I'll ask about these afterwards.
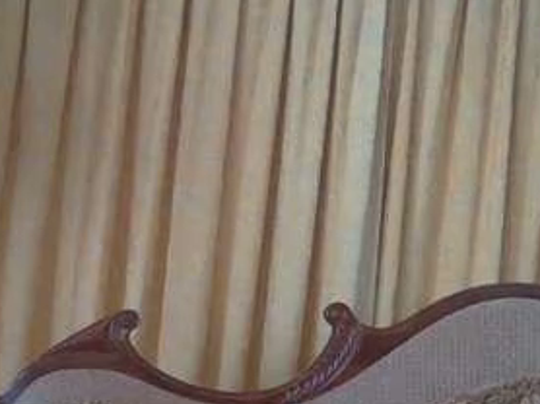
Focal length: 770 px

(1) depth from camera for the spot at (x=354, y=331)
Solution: 205 cm
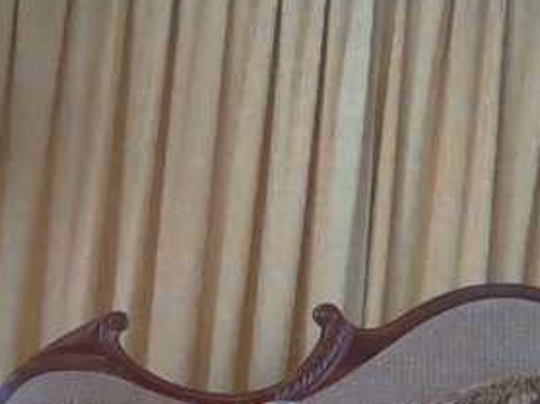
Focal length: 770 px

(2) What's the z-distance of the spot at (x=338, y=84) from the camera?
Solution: 265 cm
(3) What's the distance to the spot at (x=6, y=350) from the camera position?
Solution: 240 cm
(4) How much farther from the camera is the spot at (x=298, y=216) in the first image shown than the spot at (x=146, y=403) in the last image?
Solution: 71 cm
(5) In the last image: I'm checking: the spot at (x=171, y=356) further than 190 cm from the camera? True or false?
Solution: true
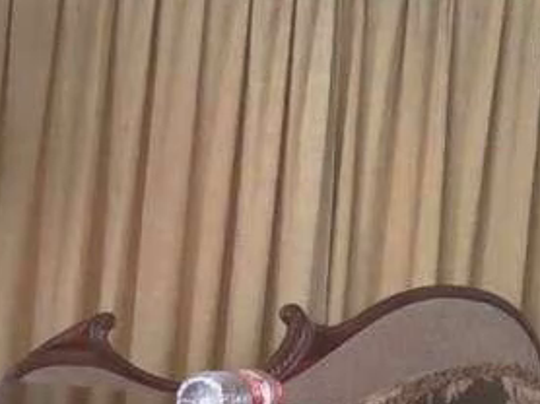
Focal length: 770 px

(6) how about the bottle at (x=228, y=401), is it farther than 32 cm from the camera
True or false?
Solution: true
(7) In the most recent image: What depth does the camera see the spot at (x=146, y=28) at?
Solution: 286 cm
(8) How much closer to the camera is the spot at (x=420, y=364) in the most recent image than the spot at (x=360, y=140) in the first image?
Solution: 36 cm
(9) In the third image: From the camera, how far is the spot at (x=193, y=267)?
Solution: 278 cm
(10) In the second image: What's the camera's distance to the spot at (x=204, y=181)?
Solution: 256 cm
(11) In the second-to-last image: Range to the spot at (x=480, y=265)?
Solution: 269 cm
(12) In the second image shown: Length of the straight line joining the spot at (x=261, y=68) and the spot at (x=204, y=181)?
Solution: 42 cm
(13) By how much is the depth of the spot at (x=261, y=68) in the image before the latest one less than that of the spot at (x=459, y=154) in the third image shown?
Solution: 43 cm
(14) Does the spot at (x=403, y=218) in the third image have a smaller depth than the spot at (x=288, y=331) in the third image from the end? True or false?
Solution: false
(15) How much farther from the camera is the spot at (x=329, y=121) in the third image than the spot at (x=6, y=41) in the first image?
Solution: 42 cm
